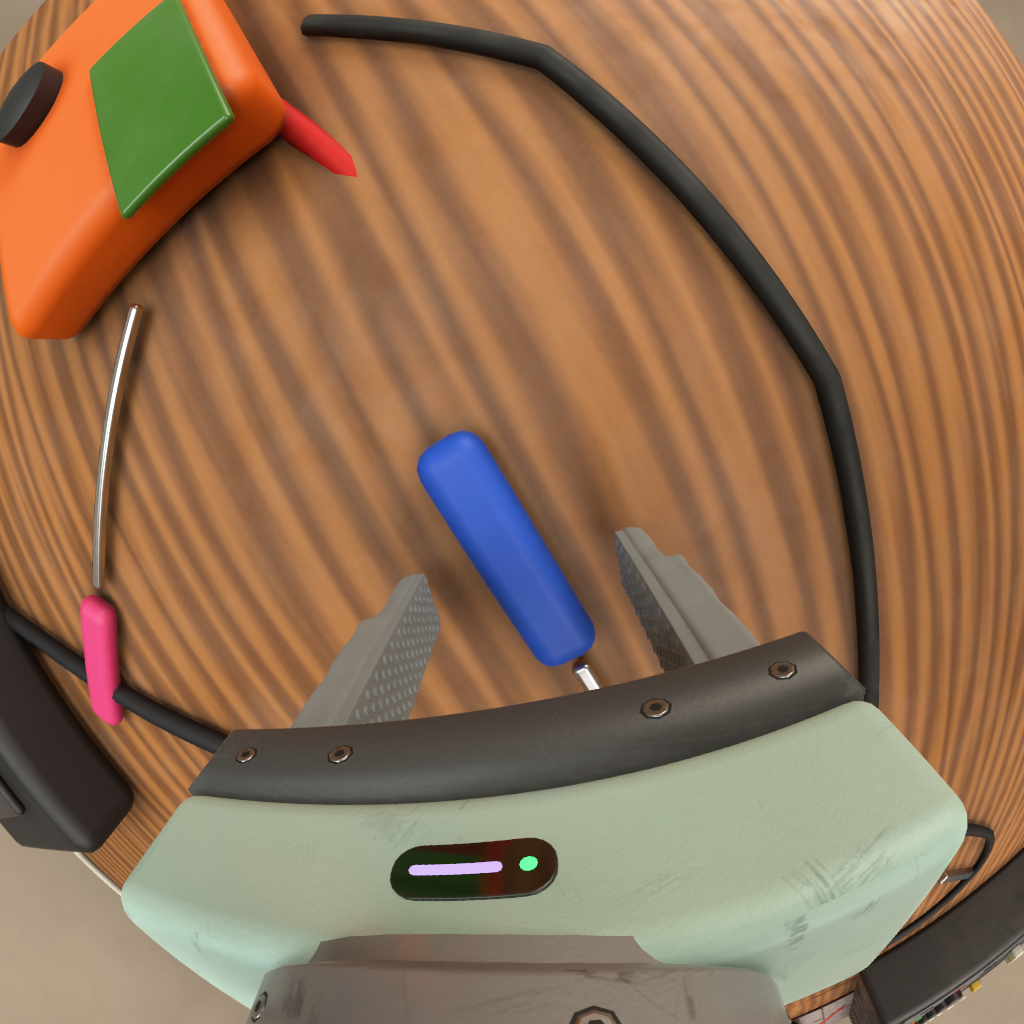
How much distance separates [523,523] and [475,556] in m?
0.023

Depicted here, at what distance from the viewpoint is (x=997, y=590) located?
0.200 m

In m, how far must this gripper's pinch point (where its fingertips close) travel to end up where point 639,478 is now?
0.064

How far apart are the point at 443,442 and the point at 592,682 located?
0.124m

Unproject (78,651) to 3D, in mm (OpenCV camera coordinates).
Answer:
(-325, 104, 236)

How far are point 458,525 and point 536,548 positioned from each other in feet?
0.104

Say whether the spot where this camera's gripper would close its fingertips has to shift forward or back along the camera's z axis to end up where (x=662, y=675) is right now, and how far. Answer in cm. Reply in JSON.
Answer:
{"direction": "back", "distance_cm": 11.4}

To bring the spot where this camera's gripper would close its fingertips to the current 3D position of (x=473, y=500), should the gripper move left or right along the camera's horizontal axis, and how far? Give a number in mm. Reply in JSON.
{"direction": "left", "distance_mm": 19}

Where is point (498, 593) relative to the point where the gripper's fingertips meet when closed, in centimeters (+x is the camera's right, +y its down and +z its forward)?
(-1.0, 0.6, 0.4)

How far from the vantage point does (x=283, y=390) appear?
0.187m

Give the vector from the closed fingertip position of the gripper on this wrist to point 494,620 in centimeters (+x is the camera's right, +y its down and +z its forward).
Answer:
(-1.3, 2.2, 2.7)

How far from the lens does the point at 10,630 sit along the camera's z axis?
0.716 ft

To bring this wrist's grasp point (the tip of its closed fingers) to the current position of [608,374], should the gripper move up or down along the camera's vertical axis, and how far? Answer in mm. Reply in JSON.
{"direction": "up", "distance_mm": 82}

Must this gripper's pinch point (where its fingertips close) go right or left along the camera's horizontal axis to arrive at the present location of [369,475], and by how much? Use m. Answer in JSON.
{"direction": "left", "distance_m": 0.066}

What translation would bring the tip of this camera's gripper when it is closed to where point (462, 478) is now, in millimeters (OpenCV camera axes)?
(-23, -39, -9)

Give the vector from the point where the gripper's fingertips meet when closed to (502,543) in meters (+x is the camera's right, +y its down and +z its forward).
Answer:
(-0.009, -0.015, -0.003)

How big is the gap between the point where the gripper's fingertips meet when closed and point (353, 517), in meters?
0.081

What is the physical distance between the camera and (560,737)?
0.062 metres

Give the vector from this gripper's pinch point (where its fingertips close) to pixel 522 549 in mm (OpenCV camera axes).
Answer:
(-1, -12, -2)

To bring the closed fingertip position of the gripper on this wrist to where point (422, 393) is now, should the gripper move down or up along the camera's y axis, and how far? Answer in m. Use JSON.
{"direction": "up", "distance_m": 0.075}
